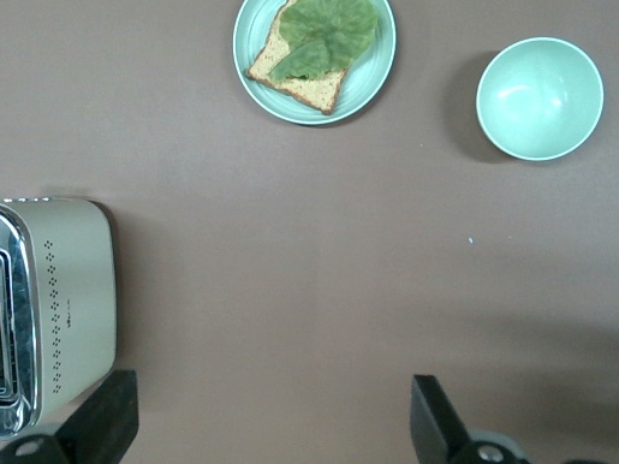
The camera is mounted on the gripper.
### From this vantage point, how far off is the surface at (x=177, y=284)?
0.624 metres

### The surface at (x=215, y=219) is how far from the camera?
0.611 metres

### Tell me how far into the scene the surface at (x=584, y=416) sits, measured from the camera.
0.586 metres

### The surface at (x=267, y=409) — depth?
0.626 metres

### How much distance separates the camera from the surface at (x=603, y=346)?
0.576 metres

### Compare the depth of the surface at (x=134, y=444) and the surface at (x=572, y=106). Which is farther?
The surface at (x=134, y=444)

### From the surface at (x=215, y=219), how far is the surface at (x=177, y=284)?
0.103 metres

